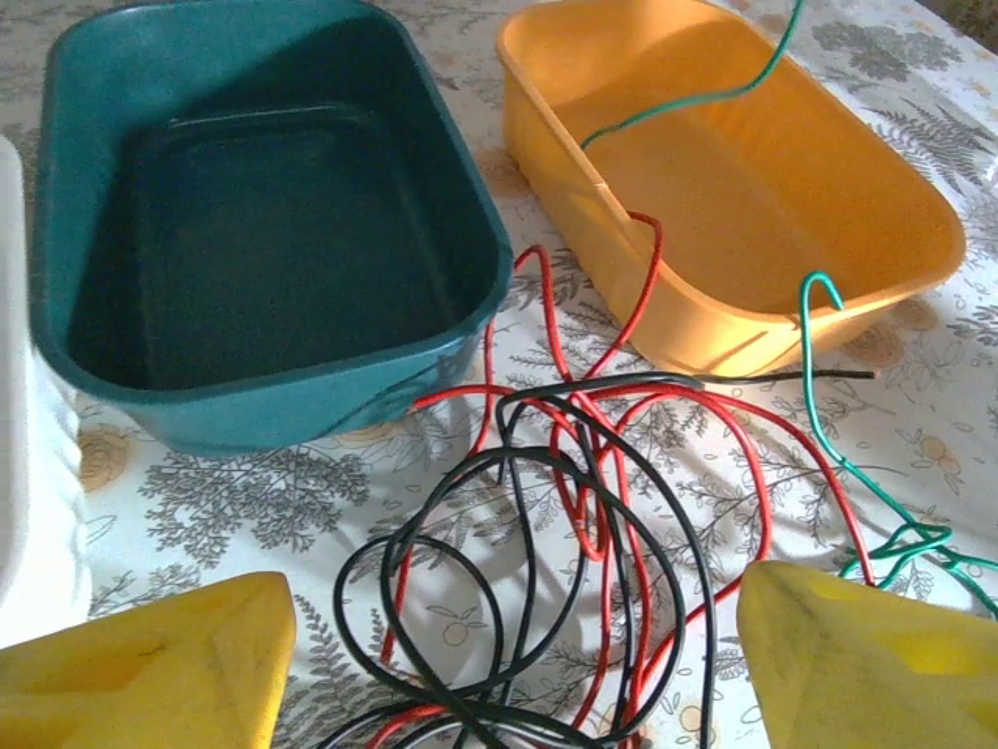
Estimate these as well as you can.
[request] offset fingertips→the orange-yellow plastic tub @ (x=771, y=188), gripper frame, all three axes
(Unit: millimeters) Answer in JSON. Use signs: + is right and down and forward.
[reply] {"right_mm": 158, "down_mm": -15, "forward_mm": 307}
